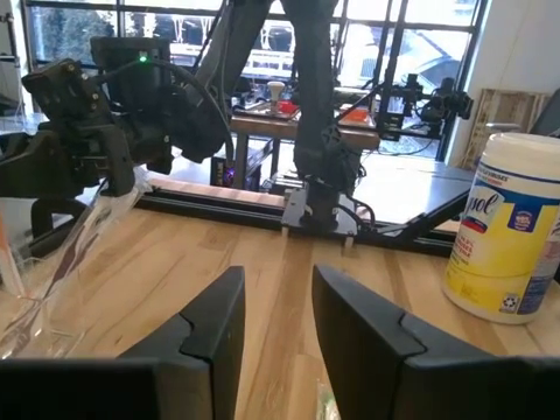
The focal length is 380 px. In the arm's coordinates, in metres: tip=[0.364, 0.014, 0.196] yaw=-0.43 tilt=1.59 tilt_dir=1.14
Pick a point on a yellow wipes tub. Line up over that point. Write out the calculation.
Yellow wipes tub: pixel (525, 223)
Where the gripper would land: below the picture
Error right in the picture ~ 0.292 m
Error up in the picture ~ 0.277 m
Picture right, in the arm's axes = (cos(yaw), sin(yaw)) = (cos(-0.43), sin(-0.43)) = (0.909, -0.417)
Picture up, in the arm's axes = (-sin(yaw), cos(yaw)) = (0.417, 0.909)
Move = error right * picture right + error up * picture up = 0.292 * (0.909, -0.417) + 0.277 * (0.417, 0.909) = (0.381, 0.130) m
Target = tip + move = (0.364, 0.014) + (0.381, 0.130) = (0.745, 0.144) m
Length of the move = sqrt(0.381**2 + 0.130**2) = 0.403 m
Lined up to begin with (within 0.02 m)? 0.403 >= 0.02, so no
